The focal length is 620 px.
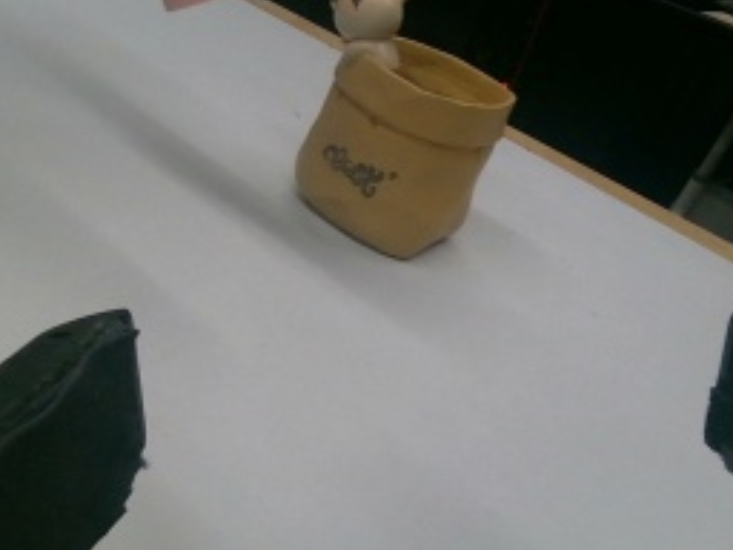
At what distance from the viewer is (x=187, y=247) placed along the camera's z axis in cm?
24.9

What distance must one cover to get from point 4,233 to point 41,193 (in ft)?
0.10

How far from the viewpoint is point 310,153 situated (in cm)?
28.6

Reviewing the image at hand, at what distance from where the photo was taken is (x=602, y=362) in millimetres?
263

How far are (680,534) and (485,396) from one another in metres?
0.07

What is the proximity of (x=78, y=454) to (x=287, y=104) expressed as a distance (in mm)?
357

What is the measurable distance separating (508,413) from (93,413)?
0.17 m

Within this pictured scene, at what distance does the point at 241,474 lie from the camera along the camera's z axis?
0.17 meters

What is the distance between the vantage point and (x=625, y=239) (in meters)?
0.38

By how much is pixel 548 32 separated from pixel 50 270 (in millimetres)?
1894

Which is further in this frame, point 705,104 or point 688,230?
point 705,104

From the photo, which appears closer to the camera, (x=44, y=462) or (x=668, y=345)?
(x=44, y=462)

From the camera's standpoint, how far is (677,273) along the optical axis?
361 mm

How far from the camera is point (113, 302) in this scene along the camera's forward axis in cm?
21.2

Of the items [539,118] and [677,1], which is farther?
[539,118]

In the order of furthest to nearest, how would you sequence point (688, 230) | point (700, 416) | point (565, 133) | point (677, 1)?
point (565, 133), point (677, 1), point (688, 230), point (700, 416)

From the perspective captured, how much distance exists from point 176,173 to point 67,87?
0.10 m

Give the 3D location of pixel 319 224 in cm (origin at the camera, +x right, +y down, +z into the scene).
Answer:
(-2.2, -2.3, 29.1)

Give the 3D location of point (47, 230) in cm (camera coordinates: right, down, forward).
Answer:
(-11.9, -1.6, 23.3)

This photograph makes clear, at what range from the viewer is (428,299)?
26.6 centimetres

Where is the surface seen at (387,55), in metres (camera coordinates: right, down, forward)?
(0.009, -0.090, 0.258)

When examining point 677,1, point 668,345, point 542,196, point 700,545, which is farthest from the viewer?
point 677,1

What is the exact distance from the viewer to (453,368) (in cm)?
23.3
